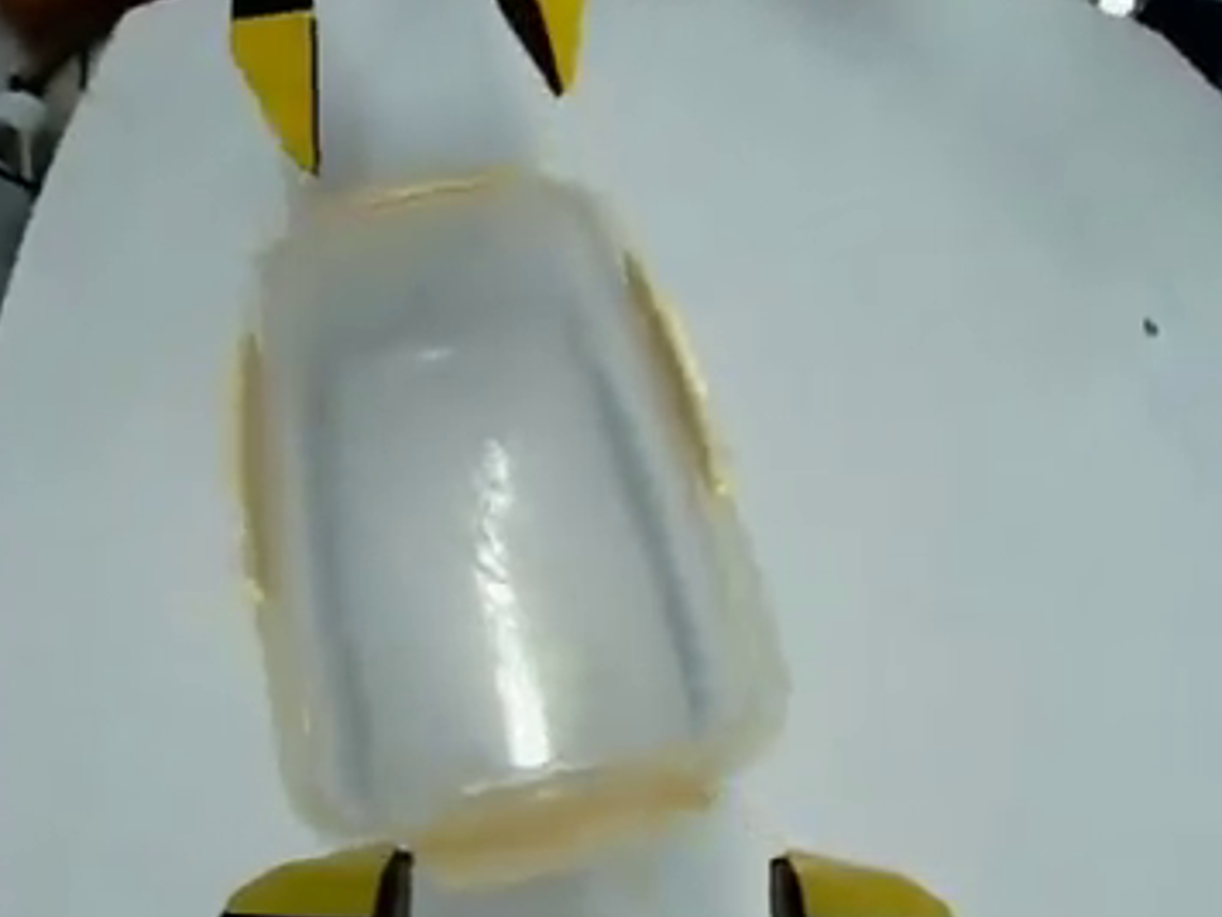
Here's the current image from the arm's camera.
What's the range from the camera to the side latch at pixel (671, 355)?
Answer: approximately 25.9 centimeters
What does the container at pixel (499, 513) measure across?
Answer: approximately 16.1 centimeters
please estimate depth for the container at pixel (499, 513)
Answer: approximately 23.1 centimeters
